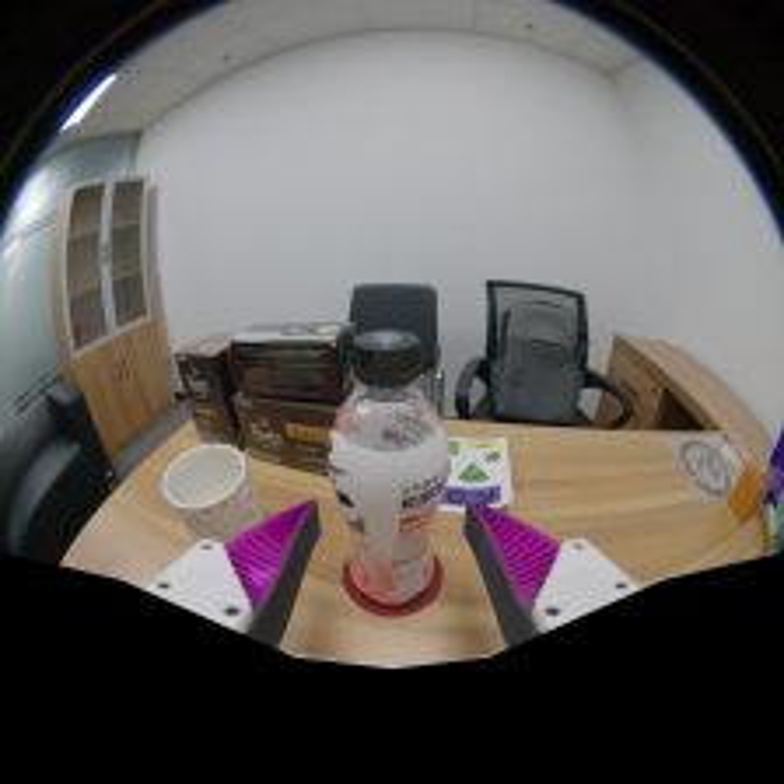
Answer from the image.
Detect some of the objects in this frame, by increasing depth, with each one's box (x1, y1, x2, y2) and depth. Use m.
plastic bottle: [329, 329, 452, 606]; 0.133 m
red round coaster: [343, 556, 444, 616]; 0.221 m
white speckled cup: [161, 444, 266, 542]; 0.278 m
black cardboard box: [231, 322, 354, 402]; 0.301 m
black cardboard box: [175, 332, 242, 448]; 0.341 m
black cardboard box: [234, 392, 340, 476]; 0.343 m
white paper card: [441, 438, 514, 514]; 0.354 m
gray backpack: [490, 298, 588, 424]; 0.945 m
black office chair: [455, 280, 634, 427]; 0.947 m
black office chair: [350, 284, 444, 413]; 1.265 m

